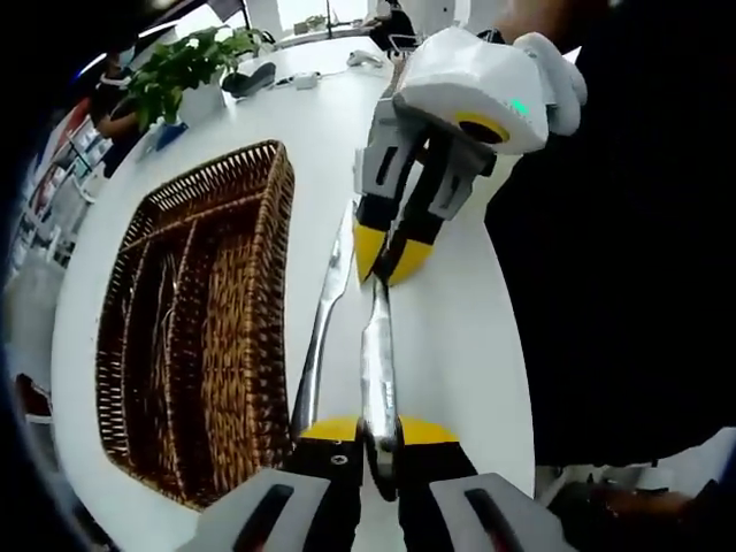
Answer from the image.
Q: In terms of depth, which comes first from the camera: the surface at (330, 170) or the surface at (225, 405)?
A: surface at (225, 405)
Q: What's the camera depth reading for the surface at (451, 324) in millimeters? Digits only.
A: 189
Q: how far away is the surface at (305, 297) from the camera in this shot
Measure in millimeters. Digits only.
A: 198
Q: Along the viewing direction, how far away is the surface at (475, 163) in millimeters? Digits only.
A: 141
